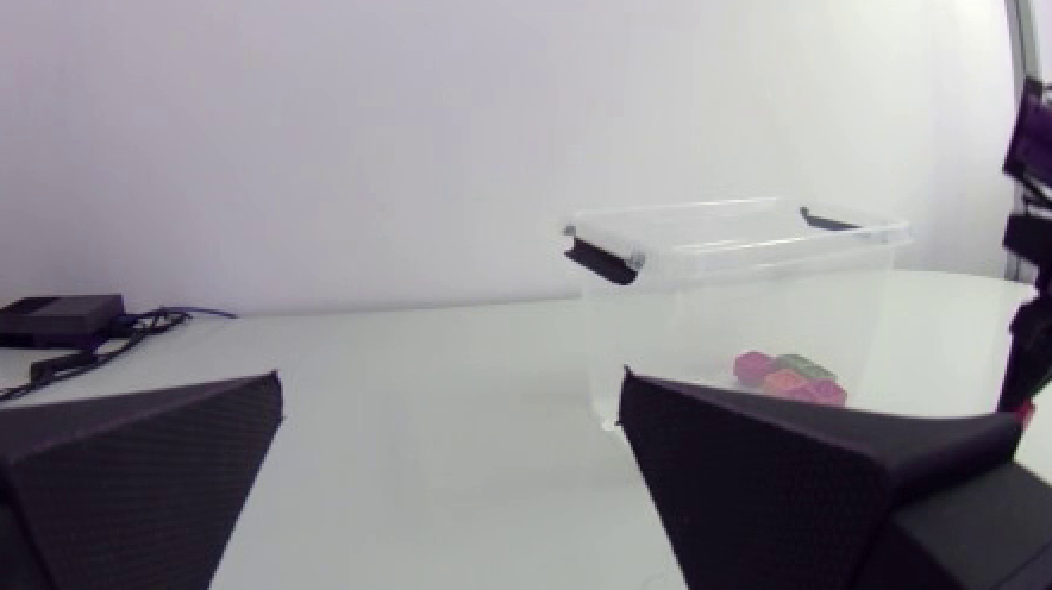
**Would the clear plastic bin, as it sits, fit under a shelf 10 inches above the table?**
Yes.

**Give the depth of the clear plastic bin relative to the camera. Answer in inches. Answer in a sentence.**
In camera coordinates, the clear plastic bin has a depth of 12.6 inches.

